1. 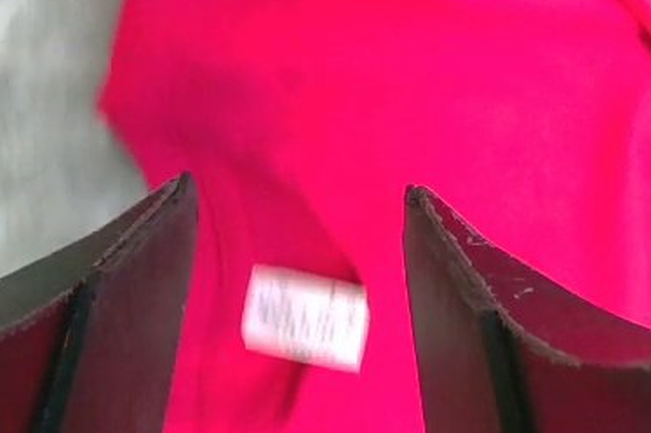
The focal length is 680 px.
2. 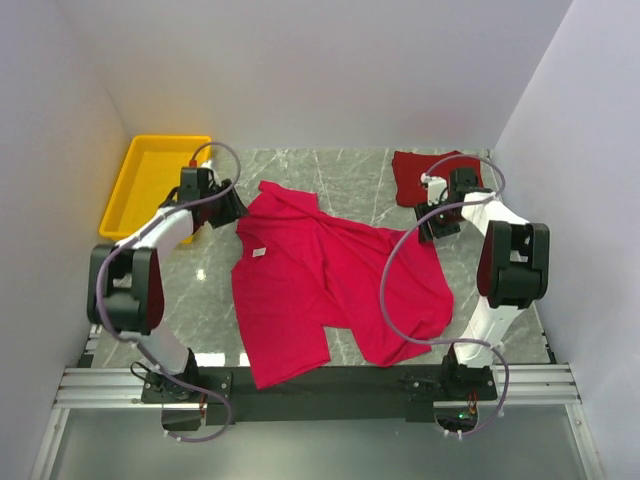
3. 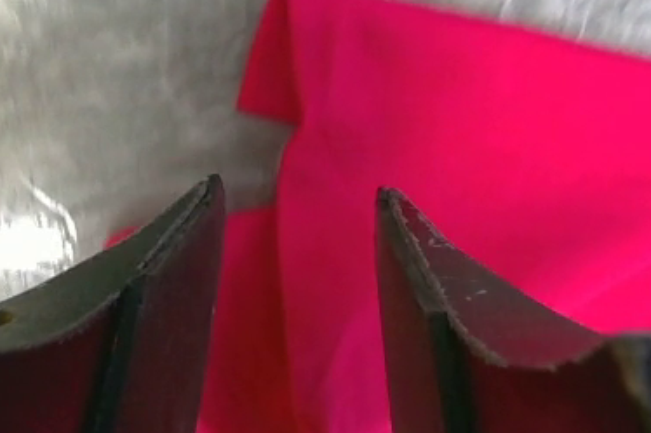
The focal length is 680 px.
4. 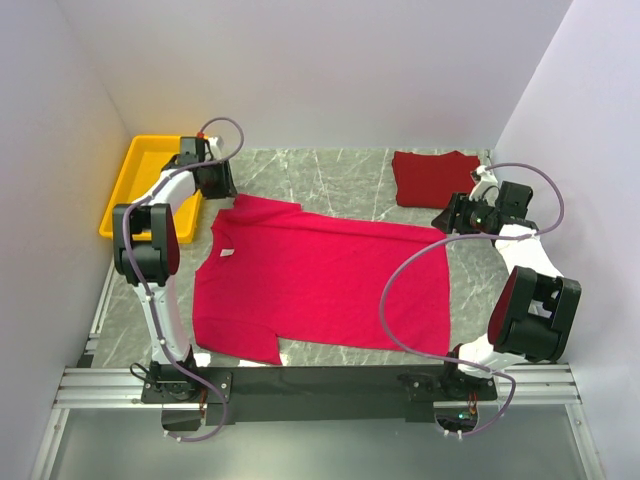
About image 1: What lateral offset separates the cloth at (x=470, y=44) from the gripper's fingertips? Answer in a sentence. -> The TCP must translate sideways to align with the cloth at (x=470, y=44), by 2.4 inches to the right.
